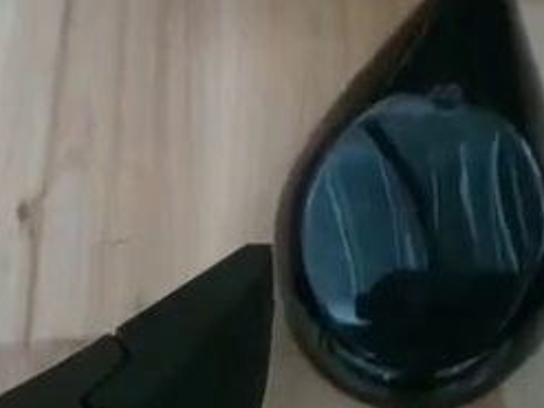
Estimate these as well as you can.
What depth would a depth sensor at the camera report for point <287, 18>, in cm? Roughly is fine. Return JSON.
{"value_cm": 14}
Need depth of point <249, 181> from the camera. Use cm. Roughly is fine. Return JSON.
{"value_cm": 13}
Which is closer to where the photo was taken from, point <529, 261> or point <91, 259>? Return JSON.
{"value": "point <529, 261>"}
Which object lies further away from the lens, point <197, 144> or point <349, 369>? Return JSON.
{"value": "point <197, 144>"}
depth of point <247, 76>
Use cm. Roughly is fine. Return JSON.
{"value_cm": 14}
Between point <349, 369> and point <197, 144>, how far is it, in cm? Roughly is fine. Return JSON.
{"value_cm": 5}
